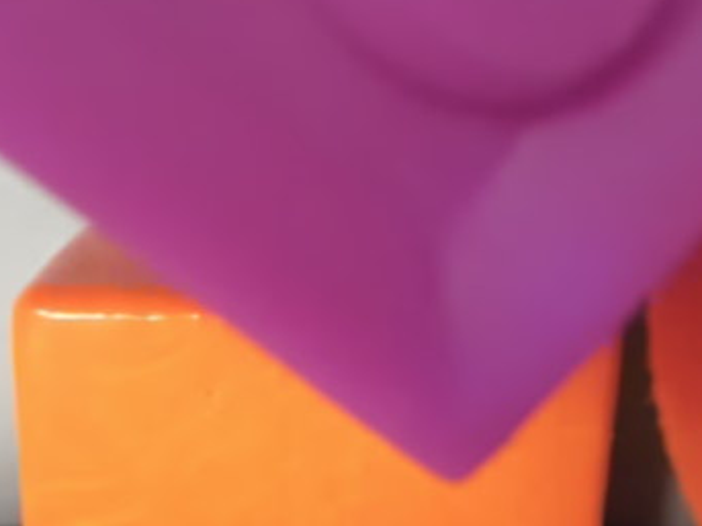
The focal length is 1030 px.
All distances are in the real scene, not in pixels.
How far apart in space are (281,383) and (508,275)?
1.35 inches

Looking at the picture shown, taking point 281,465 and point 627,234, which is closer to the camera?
point 627,234

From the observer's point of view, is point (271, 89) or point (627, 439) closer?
point (271, 89)

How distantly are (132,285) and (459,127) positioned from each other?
39 mm

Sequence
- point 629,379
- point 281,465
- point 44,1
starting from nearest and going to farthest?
1. point 44,1
2. point 281,465
3. point 629,379

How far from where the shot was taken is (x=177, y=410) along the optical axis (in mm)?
74

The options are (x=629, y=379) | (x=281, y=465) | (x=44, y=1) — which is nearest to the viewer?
(x=44, y=1)

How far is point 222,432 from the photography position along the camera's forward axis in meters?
0.075

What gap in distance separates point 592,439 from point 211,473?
0.027 m

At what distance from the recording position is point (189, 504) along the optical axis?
76 mm

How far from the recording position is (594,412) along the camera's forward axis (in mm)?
75

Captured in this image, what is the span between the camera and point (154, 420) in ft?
0.244

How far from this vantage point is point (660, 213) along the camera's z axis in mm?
42

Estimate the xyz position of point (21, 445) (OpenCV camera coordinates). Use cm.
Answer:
(-2.4, 1.3, 7.5)

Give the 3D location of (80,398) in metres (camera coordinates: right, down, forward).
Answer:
(-0.019, 0.009, 0.074)

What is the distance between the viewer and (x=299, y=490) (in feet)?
0.249

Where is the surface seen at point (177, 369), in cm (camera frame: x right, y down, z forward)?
(-1.2, 0.7, 7.3)

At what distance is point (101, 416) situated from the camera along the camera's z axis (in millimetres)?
74

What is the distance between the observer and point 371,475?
2.98 inches

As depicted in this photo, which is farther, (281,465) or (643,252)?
(281,465)

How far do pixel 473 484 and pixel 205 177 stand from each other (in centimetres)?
4.3

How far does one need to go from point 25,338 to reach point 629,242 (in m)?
0.046
